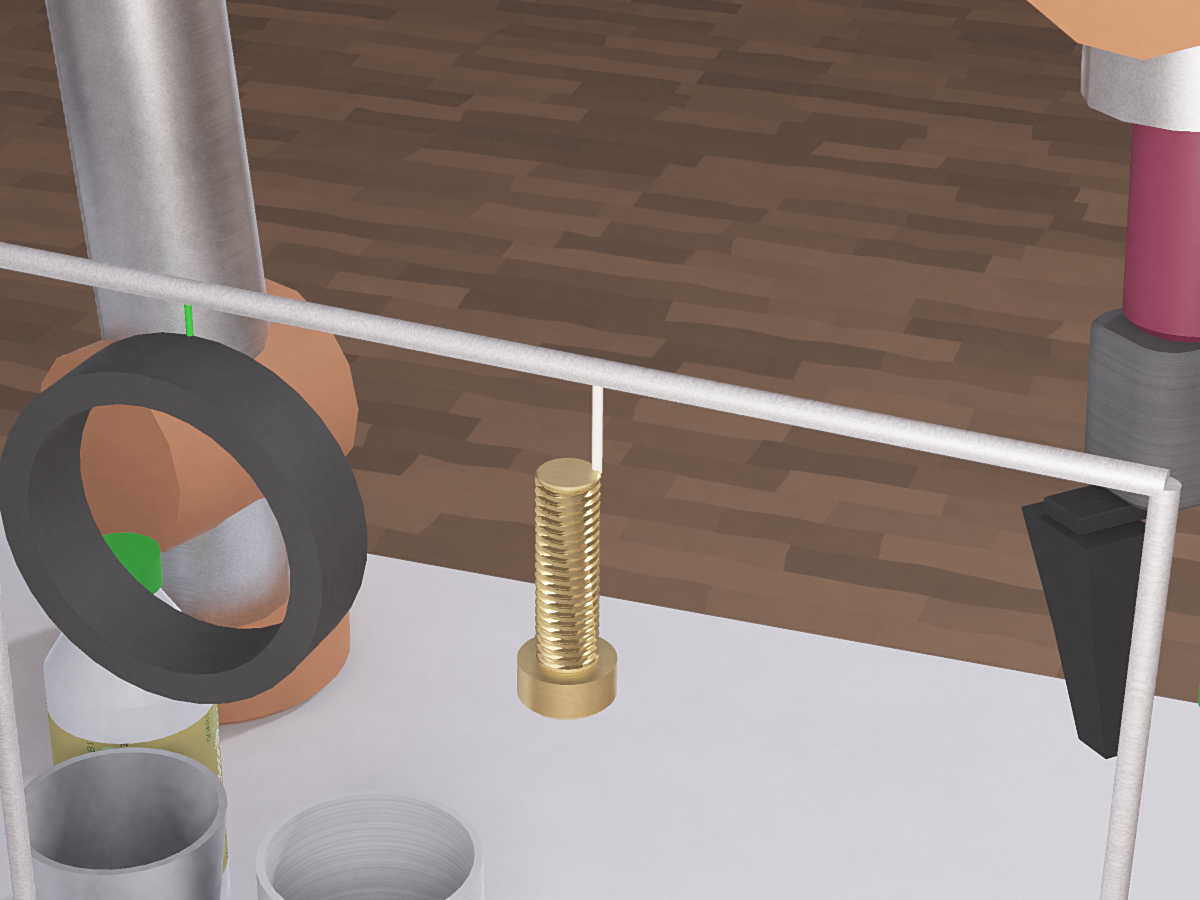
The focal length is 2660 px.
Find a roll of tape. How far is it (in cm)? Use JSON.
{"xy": [102, 584], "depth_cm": 69.7}
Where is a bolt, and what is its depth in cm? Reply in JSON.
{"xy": [567, 599], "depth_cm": 63.9}
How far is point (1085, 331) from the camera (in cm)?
294.9
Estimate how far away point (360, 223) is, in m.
3.193
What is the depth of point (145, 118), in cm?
105.6
